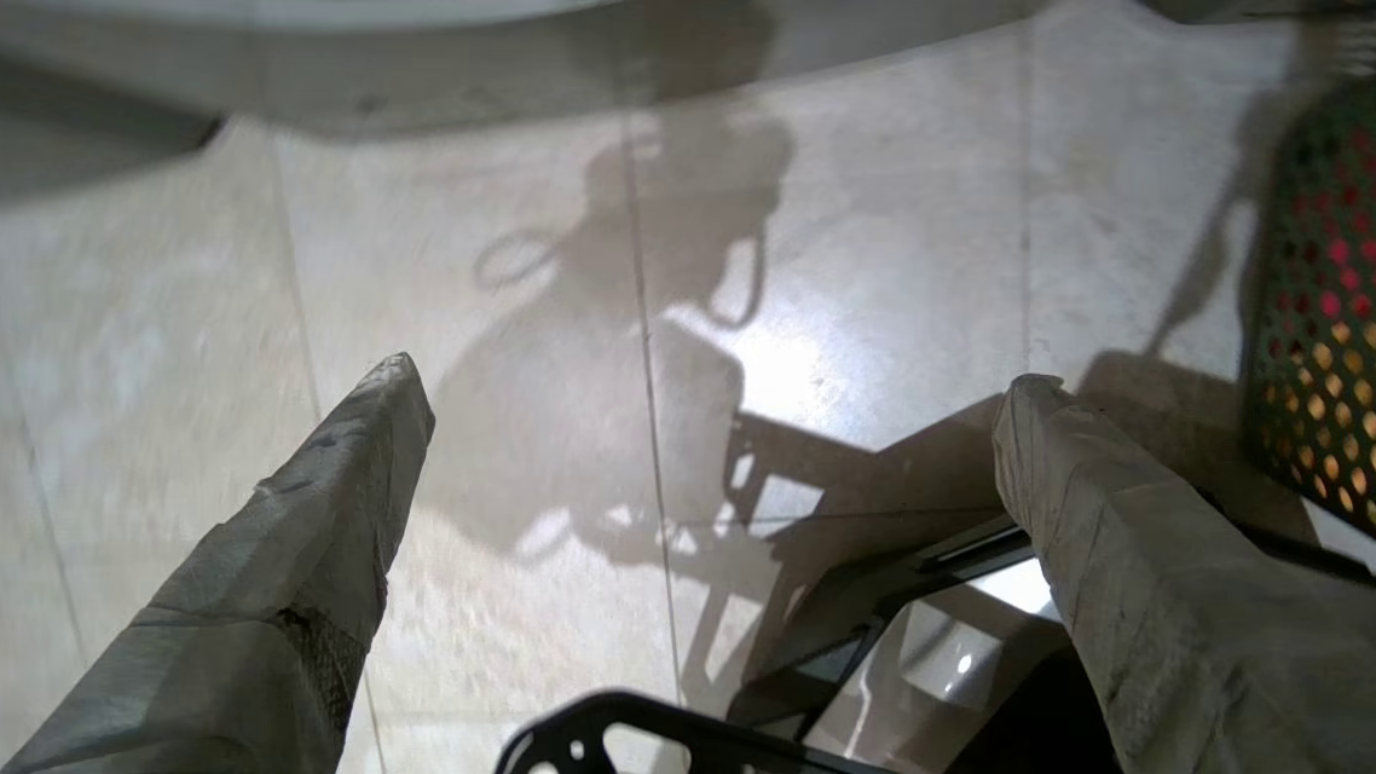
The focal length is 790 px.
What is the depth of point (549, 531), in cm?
82.5
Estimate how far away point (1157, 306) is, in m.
0.675
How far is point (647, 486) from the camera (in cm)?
79.9
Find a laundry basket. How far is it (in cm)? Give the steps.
Location: (1339, 315)
Opposite edges: (1328, 92), (1328, 510)
Size in pixels = 510 - 92 = 418 px
Actual size ≈ 31.2 cm
Depth = focal length · actual size / size in pixels = 790 · 31.2 / 418 = 59.0 cm
